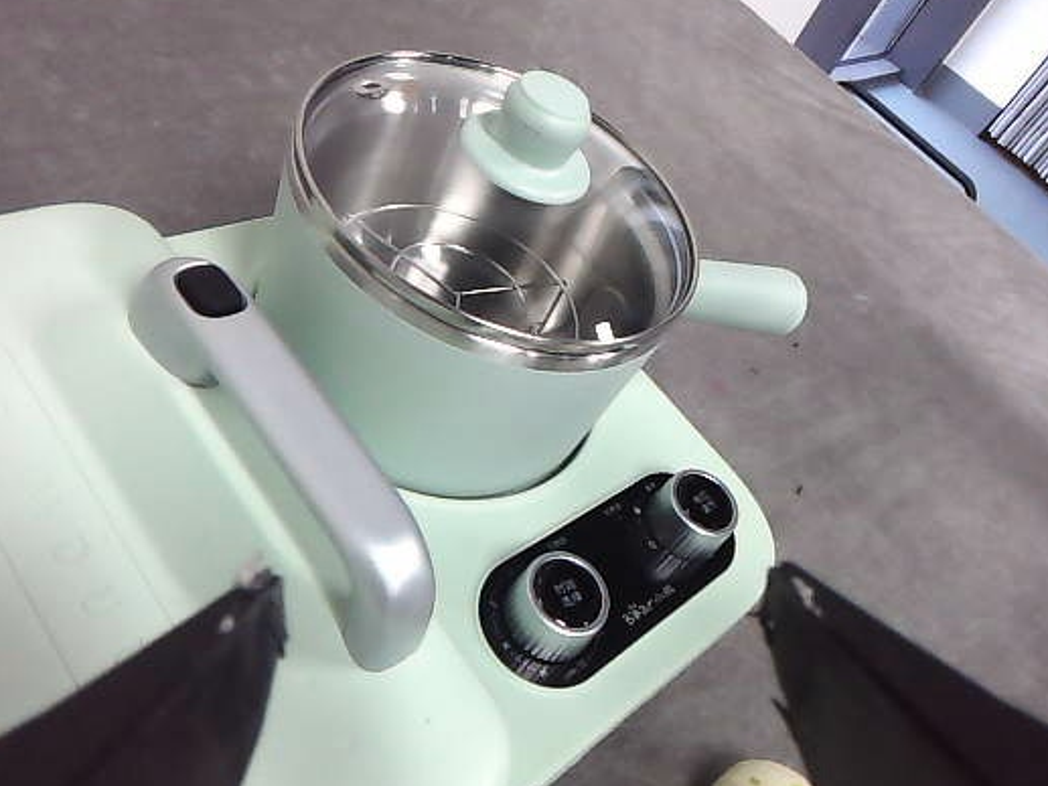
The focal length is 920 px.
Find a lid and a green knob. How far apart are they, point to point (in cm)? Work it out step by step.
Lid: pixel (473, 193), depth: about 33.3 cm
Green knob: pixel (521, 142), depth: about 31.0 cm
Offset in the image plane: about 2.2 cm
Depth offset = 33.3 - 31.0 = 2.3 cm
Total distance = sqrt(offset in the image plane^2 + depth offset^2) = sqrt(2.2^2 + 2.3^2) = 3.2 cm
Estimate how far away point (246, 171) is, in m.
0.509
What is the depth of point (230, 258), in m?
0.387
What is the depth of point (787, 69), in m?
0.900
